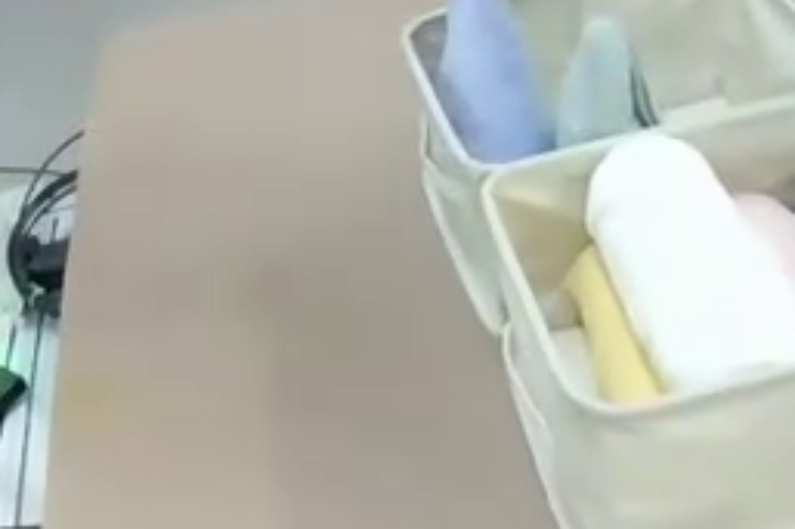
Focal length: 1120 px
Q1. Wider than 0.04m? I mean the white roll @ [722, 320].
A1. yes

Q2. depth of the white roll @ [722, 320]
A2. 563mm

